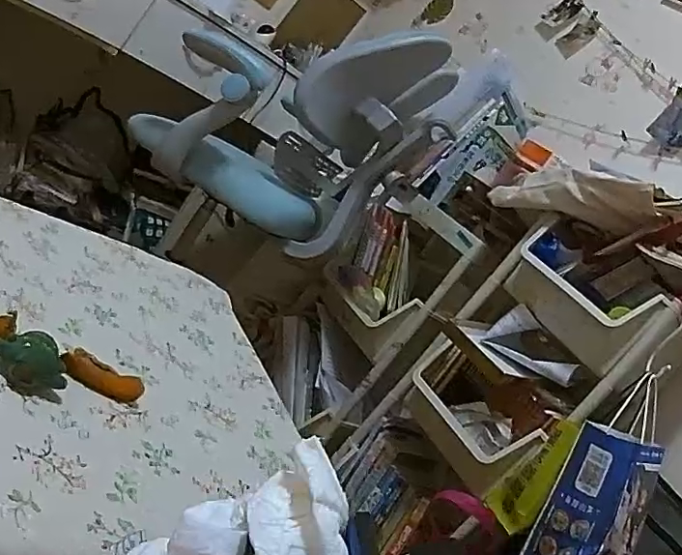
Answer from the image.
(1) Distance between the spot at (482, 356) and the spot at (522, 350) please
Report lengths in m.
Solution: approx 0.104 m
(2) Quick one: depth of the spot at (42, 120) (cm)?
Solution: Roughly 167.7 cm from the viewpoint.
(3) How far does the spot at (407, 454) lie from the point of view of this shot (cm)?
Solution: The spot at (407, 454) sits about 118.0 cm away.
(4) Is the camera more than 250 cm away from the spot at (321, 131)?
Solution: No.
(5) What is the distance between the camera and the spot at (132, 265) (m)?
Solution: Approximately 0.709 m.
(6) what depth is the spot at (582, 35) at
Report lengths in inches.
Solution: It's about 56.4 in away.
